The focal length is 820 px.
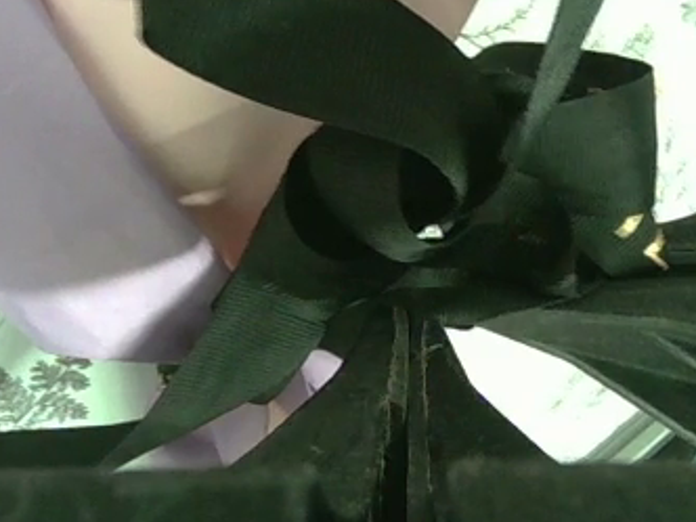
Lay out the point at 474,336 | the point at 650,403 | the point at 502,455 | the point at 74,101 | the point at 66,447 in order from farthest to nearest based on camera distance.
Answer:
the point at 474,336, the point at 66,447, the point at 650,403, the point at 74,101, the point at 502,455

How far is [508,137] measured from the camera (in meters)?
0.131

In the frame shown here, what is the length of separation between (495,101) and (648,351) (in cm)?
6.0

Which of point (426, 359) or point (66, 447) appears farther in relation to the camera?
point (66, 447)

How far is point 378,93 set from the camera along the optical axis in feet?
0.396

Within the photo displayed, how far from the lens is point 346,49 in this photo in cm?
11.6

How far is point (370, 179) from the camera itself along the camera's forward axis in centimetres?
13.8

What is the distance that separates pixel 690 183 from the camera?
0.380 meters

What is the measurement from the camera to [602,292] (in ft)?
0.493

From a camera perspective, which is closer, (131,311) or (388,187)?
(388,187)

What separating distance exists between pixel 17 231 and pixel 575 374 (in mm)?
280

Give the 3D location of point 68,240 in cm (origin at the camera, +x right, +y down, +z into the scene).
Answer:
(-5.3, -0.4, 15.9)

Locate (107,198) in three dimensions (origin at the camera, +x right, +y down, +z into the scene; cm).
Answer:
(-4.5, -1.2, 15.7)

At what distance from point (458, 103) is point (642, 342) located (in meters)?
0.061

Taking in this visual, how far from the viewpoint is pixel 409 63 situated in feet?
0.394

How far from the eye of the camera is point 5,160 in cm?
14.3

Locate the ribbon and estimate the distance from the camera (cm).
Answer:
(462, 172), 13.2 cm
